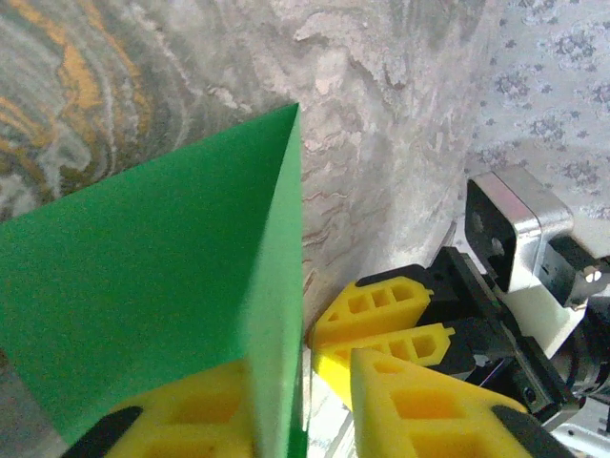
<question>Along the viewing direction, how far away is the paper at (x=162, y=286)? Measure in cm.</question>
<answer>about 6.9 centimetres</answer>
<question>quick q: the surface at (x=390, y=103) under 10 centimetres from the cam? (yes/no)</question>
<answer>no</answer>
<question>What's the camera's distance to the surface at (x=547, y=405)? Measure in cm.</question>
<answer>about 15.5 centimetres</answer>
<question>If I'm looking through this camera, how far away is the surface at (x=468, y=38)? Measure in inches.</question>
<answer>about 13.0 inches</answer>
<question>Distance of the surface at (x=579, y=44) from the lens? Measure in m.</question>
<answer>about 0.503 metres</answer>
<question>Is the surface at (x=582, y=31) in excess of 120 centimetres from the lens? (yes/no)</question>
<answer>no</answer>
